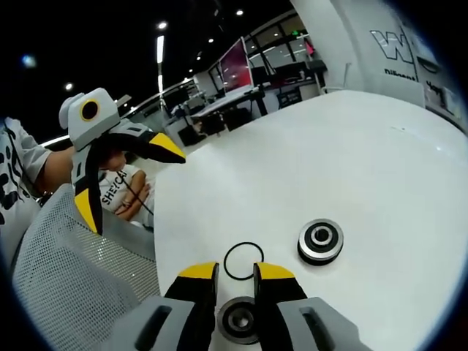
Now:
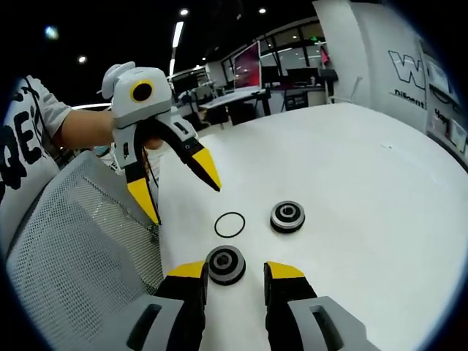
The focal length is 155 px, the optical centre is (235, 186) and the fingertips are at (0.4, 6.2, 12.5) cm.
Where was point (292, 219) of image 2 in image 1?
[328, 247]
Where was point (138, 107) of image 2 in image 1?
[90, 125]
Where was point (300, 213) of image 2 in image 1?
[337, 235]
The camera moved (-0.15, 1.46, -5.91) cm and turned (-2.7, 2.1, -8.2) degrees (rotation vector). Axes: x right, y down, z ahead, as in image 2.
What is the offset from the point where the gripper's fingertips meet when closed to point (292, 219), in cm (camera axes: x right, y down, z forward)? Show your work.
In image 1: (328, 247)
Lens distortion: too large to triangulate
Depth by eye ≈ 16.8 cm
Right of the camera ≈ 6.5 cm
Down from the camera ≈ 3.7 cm
From the fingertips = (right, down, depth) - fingertips = (6.5, 3.7, 16.8) - (0.4, 6.2, 12.5) = (6.1, -2.5, 4.3) cm
If I closed now, would that point be between the fingertips? no
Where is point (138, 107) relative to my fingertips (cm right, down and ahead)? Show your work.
In image 1: (90, 125)
Lens distortion: too large to triangulate
Depth by eye ≈ 13.1 cm
Right of the camera ≈ -10.8 cm
Down from the camera ≈ -8.9 cm
From the fingertips = (right, down, depth) - fingertips = (-10.8, -8.9, 13.1) - (0.4, 6.2, 12.5) = (-11.2, -15.1, 0.6) cm
If I closed now, would that point be between the fingertips? no
